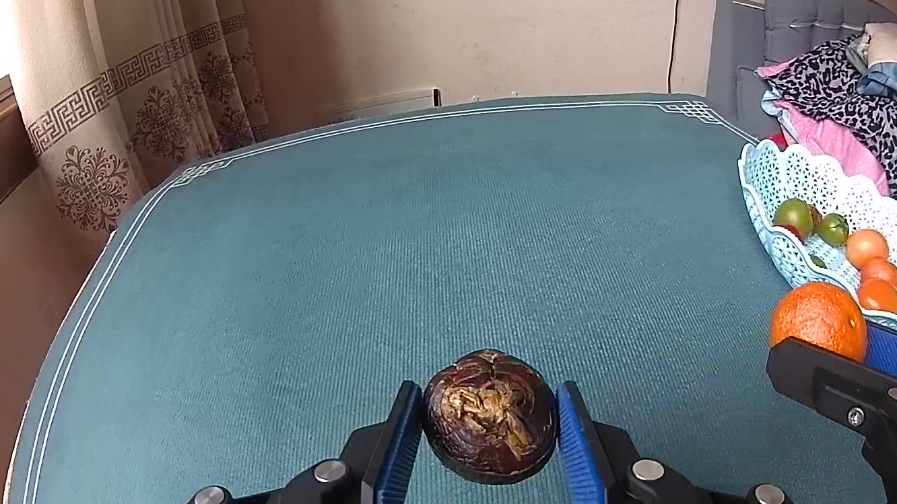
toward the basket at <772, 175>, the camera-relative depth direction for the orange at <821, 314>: farther
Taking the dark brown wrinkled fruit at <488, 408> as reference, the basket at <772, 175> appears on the right side in the photo.
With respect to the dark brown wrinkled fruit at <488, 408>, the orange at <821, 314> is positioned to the right in the frame.
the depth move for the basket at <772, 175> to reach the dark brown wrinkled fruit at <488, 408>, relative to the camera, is closer
